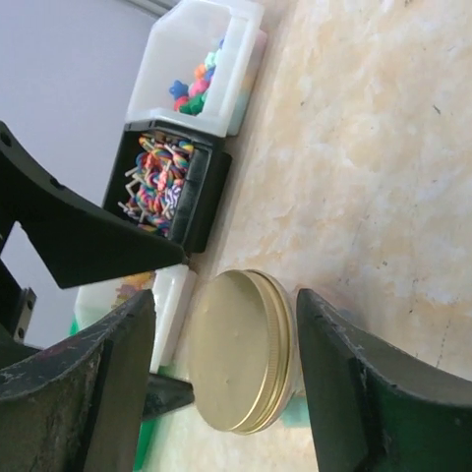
Input: How far the fingers are from the round lid at x=235, y=333?
(a) 3.1 cm
(b) 7.1 cm
(c) 4.7 cm
Output: (b)
